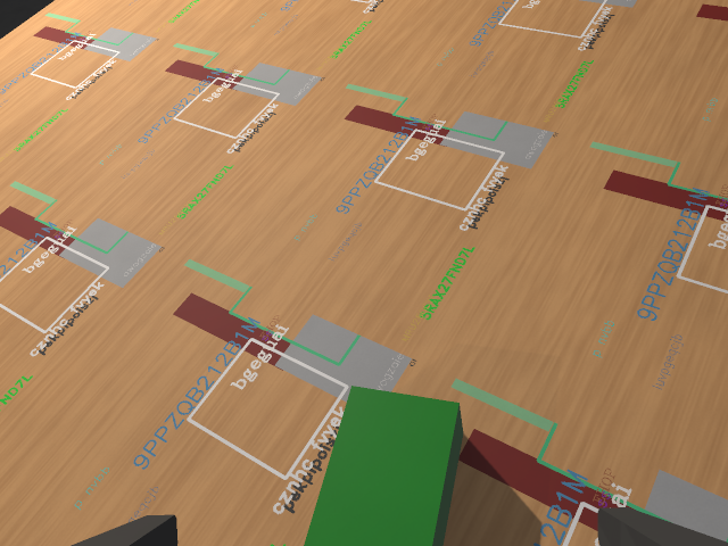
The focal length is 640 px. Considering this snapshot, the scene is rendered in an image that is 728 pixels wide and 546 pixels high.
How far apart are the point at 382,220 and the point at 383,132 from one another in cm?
7.4

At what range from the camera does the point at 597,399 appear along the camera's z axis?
10.46 inches

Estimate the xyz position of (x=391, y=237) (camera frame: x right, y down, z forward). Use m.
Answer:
(0.015, -0.019, 0.341)

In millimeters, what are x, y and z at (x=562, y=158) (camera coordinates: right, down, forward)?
(110, -64, 354)

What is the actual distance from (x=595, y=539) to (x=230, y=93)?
0.36 m

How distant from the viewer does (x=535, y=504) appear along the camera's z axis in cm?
24.5

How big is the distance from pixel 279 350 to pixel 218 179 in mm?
138

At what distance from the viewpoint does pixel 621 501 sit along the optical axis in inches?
9.44

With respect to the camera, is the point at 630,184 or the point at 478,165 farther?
the point at 478,165

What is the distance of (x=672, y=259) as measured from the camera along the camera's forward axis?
301 mm

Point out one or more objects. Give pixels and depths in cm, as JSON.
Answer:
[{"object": "block", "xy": [389, 472], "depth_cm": 23.3}]

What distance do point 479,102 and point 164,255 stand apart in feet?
0.69

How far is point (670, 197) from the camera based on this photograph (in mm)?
324

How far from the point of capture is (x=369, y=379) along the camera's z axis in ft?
0.95

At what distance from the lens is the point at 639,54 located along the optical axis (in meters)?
0.40

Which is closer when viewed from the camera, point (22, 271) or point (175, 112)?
point (22, 271)

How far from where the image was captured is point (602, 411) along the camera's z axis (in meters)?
0.26

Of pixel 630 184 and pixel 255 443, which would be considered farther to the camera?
pixel 630 184
